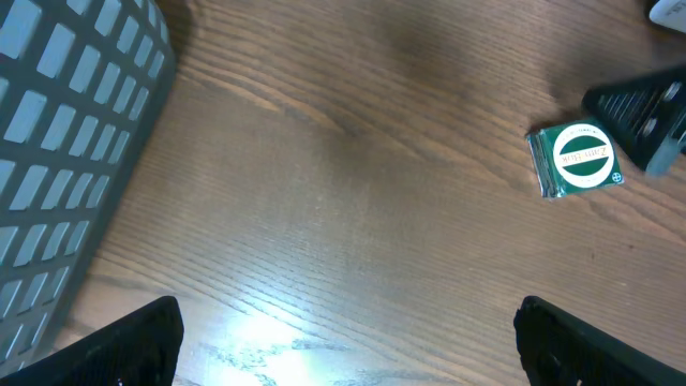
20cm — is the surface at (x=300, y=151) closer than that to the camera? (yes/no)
no
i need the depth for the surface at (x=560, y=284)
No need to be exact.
Roughly 32cm from the viewpoint.
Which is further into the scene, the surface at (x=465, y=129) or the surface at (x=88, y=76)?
The surface at (x=465, y=129), I'd say.
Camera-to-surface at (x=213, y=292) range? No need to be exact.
Depth: 31cm.
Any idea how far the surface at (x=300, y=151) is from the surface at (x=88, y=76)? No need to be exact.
Approximately 16cm.
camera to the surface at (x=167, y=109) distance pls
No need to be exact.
It's about 32cm away.
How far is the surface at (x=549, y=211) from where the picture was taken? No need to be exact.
Estimated at 32cm.
